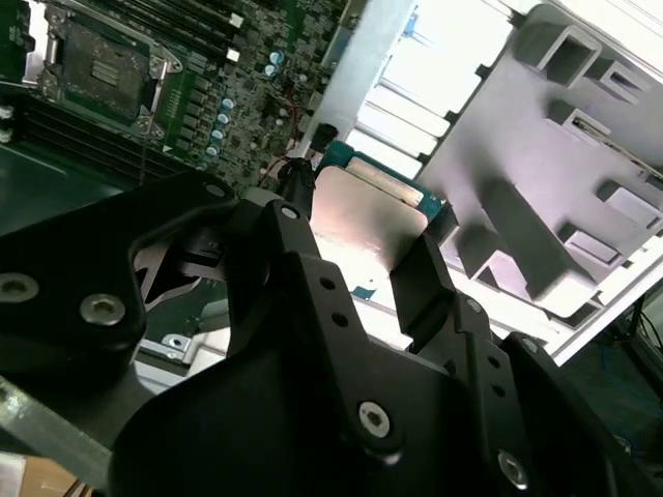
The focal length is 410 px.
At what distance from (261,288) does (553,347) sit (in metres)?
0.455

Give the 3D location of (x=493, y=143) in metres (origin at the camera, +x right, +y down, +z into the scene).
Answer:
(0.133, -0.083, 0.333)

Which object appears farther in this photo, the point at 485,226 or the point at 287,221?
the point at 485,226

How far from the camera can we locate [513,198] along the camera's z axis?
1.081 feet

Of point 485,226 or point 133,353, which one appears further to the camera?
point 485,226

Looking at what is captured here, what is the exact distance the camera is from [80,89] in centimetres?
30.7

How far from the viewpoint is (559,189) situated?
35.2 cm

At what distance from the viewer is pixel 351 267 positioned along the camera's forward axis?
0.158 m

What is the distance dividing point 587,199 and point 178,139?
349mm

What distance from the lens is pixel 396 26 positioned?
148 millimetres

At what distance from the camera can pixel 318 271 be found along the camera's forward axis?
3.59 inches

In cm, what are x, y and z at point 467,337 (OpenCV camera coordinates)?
(3.4, 2.3, 10.2)

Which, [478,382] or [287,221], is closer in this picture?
[478,382]

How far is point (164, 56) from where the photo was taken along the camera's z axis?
295mm

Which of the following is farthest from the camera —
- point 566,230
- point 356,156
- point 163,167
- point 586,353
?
point 586,353

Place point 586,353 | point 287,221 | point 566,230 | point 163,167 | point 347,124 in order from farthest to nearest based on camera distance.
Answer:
point 586,353, point 566,230, point 163,167, point 347,124, point 287,221

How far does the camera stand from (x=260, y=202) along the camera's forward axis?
0.122 meters

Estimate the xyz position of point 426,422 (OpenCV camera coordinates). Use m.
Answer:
(0.018, 0.033, 0.075)

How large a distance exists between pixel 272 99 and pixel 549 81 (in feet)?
0.684

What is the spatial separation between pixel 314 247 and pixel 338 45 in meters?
0.126

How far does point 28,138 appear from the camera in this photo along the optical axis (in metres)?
0.328

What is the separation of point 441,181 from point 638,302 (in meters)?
1.079

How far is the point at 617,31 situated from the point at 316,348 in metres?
0.344
